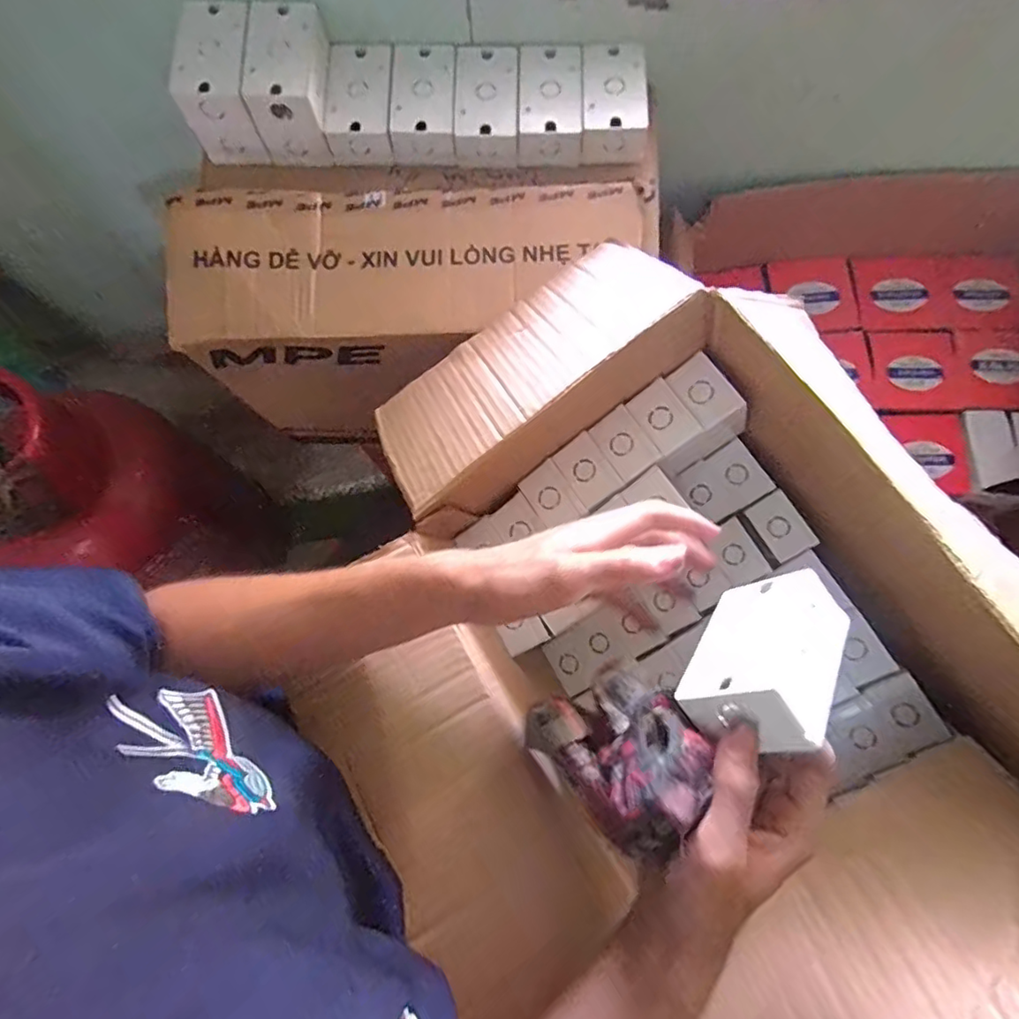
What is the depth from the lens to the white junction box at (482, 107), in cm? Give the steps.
Edges: (485, 46), (485, 167)
Actual span parallel to the image plane ≈ 12.4 cm
Apparent span = 167 - 46 = 121 px
Focal length ≈ 580 px
Distance = focal length * actual span / apparent span = 580 * 12.4 / 121 = 59.4 cm
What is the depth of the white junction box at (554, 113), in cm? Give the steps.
Edges: (550, 45), (550, 165)
Actual span parallel to the image plane ≈ 12.3 cm
Apparent span = 165 - 45 = 120 px
Distance = focal length * actual span / apparent span = 580 * 12.3 / 120 = 59.5 cm
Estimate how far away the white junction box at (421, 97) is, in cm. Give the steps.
Edges: (422, 45), (421, 165)
Actual span parallel to the image plane ≈ 12.2 cm
Apparent span = sqrt((422 - 421)^2 + (165 - 45)^2) = 120 px
Distance = focal length * actual span / apparent span = 580 * 12.2 / 120 = 59.0 cm
